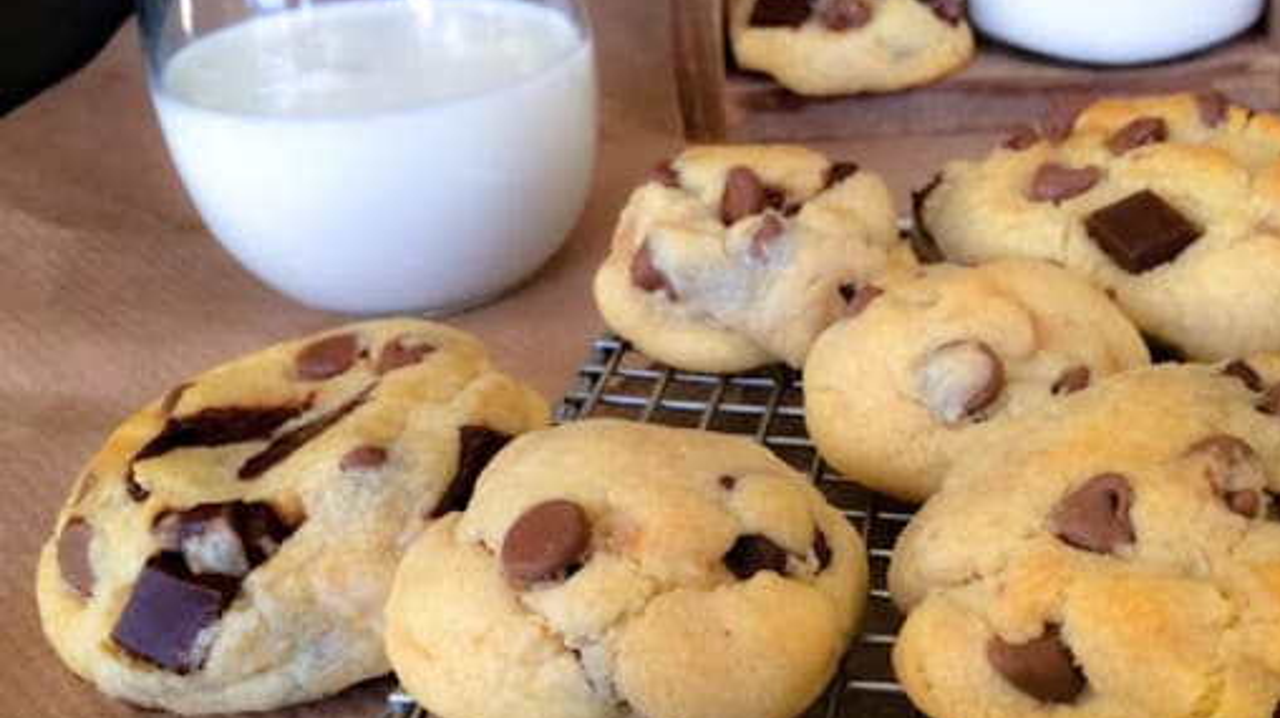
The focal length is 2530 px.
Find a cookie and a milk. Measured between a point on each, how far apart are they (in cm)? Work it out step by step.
Cookie: pixel (1243, 583), depth: about 35.3 cm
Milk: pixel (386, 147), depth: about 51.5 cm
Offset in the image plane: about 16.8 cm
Depth offset = 51.5 - 35.3 = 16.2 cm
Total distance = sqrt(offset in the image plane^2 + depth offset^2) = sqrt(16.8^2 + 16.2^2) = 23.3 cm
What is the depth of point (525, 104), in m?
0.529
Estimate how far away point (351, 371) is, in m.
0.442
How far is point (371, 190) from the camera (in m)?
0.522
